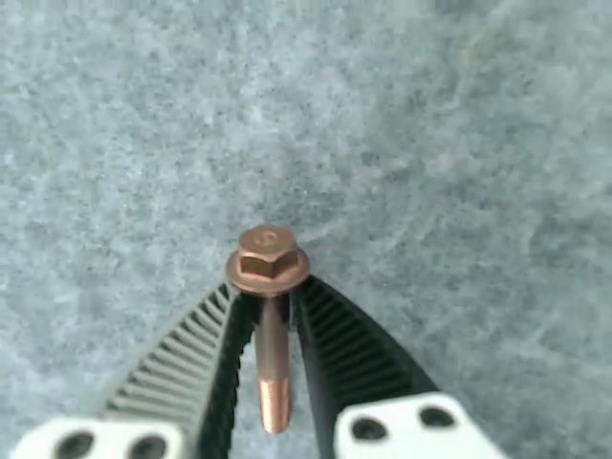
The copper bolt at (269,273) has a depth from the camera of 110 mm.
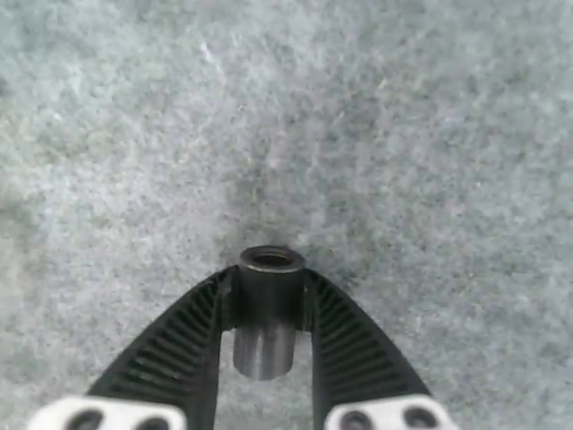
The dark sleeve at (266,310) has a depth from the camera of 108 mm.
